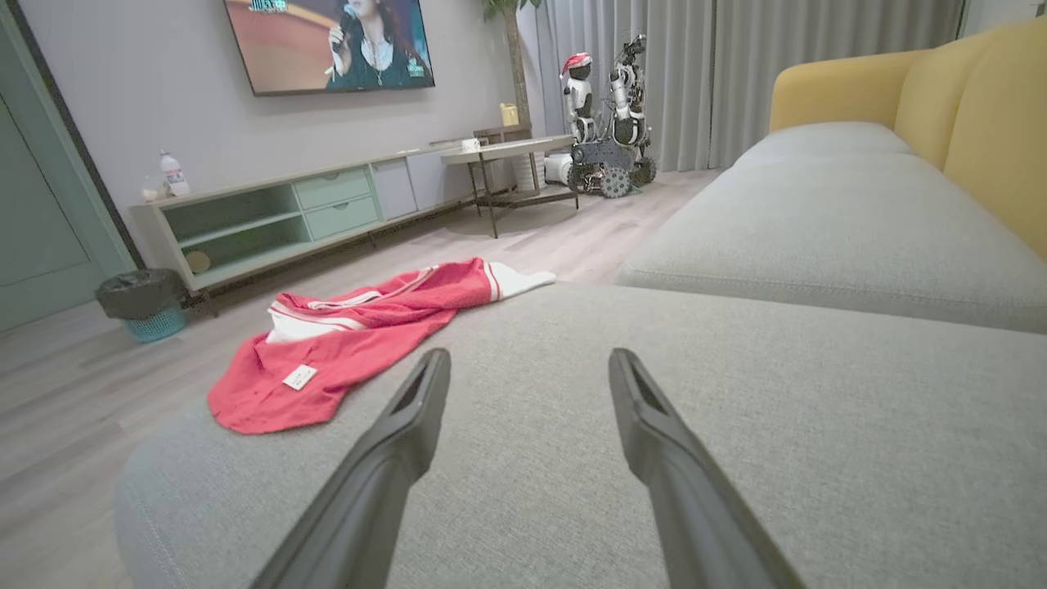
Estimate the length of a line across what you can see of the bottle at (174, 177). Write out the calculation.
Physical size ≈ 19.0 cm
Edge pixels: (162, 151), (182, 195)
Size in the image = √((182 − 162)² + (195 − 151)²) = 48 px
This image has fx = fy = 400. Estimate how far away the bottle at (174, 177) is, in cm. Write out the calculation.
Depth = focal length × physical size / size in the image = 400 × 19.0 / 48 = 158.3 cm
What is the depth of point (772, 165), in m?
1.10
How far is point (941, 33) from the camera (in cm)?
228.9
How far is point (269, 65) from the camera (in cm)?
193.6
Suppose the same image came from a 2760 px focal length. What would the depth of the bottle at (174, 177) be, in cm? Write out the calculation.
Depth = focal length × physical size / size in the image = 2760 × 19.0 / 48 = 1092.5 cm
